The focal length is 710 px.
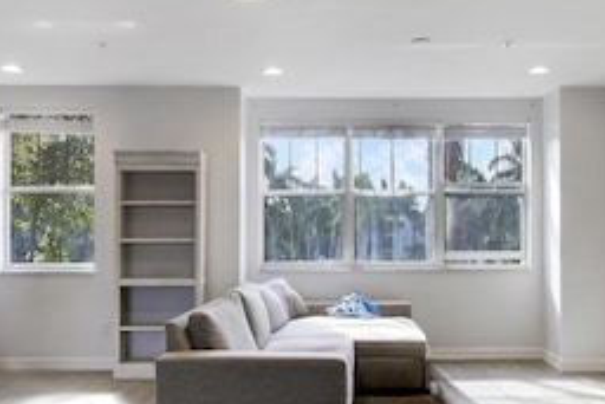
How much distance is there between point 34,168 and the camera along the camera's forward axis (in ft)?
21.7

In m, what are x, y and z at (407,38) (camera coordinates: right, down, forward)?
(0.71, -1.08, 4.84)

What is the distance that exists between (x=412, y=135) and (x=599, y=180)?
1.79 m

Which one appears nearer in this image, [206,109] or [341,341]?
[341,341]

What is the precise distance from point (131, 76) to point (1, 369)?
288 centimetres

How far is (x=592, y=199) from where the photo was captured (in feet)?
20.9

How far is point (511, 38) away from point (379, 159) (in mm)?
2455

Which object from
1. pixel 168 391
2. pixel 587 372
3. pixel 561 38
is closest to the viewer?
pixel 168 391

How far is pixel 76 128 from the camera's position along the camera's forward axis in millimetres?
6592

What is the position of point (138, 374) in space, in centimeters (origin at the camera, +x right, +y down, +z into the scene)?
(-141, 150, 608)

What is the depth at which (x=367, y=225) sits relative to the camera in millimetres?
7066

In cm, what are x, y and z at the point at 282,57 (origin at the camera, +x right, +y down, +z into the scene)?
(-14, -106, 539)

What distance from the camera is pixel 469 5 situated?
412 cm

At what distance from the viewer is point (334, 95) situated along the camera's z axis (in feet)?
22.4

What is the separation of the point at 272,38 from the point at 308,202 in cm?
248

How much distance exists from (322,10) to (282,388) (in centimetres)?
217

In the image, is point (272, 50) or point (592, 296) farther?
point (592, 296)

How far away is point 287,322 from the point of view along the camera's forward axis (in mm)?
6025

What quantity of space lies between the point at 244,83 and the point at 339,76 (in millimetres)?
863

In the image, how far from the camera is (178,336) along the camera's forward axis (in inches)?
159

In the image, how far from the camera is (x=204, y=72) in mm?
5856

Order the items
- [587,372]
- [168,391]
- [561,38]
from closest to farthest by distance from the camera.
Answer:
1. [168,391]
2. [561,38]
3. [587,372]

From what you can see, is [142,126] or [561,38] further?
[142,126]
